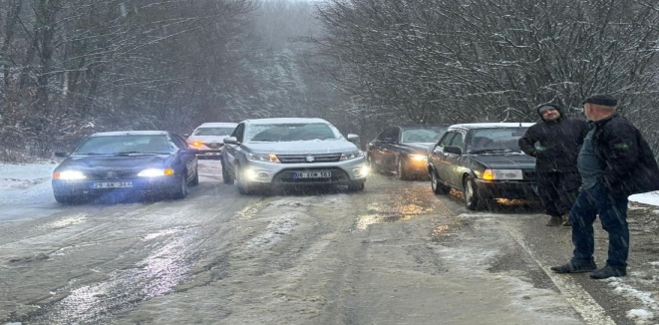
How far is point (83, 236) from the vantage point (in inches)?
338

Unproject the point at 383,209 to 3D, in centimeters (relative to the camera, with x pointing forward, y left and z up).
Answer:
(1096, -79, -70)

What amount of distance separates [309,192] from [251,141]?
61.0 inches

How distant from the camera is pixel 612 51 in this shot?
646 inches

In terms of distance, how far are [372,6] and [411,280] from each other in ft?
71.3

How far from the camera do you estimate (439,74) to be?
818 inches

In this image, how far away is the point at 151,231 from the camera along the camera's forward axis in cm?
886

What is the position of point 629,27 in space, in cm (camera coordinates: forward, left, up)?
(1605, -651, 293)

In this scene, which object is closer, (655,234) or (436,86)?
(655,234)

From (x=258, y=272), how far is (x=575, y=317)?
2625mm

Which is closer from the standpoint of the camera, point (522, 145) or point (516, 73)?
point (522, 145)

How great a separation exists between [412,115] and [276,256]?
22314 millimetres

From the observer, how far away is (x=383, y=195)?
43.0 feet

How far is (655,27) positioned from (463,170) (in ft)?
15.7

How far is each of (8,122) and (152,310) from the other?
67.7ft

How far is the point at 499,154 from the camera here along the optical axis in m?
11.3

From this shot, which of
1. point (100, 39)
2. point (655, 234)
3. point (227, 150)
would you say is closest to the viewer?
point (655, 234)

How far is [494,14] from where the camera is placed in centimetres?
1856

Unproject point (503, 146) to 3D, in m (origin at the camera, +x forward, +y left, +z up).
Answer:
(11.55, -2.72, 0.26)

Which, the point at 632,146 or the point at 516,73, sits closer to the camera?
the point at 632,146

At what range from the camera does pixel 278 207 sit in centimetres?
1104

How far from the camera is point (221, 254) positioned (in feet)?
23.4

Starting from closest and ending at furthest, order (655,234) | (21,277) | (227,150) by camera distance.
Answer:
(21,277)
(655,234)
(227,150)
